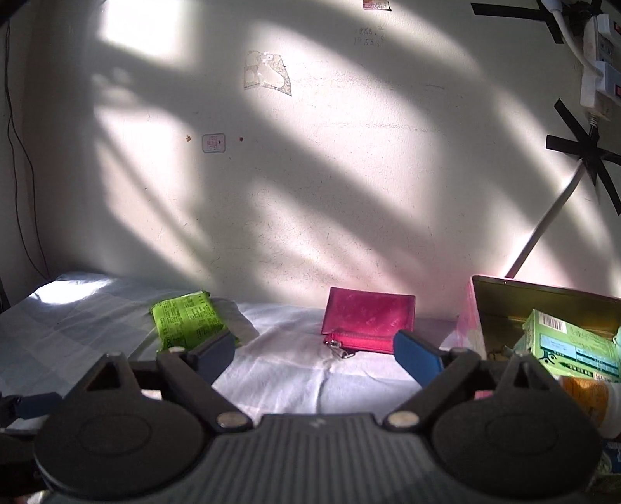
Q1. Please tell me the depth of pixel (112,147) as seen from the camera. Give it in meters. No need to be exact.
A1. 0.34

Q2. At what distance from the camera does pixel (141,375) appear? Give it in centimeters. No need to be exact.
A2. 7

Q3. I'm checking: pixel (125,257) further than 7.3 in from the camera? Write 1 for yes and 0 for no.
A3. 1

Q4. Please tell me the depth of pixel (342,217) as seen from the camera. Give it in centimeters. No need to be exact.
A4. 34

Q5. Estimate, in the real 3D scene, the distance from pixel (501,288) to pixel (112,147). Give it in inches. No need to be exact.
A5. 24

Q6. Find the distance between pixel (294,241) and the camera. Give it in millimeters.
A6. 362

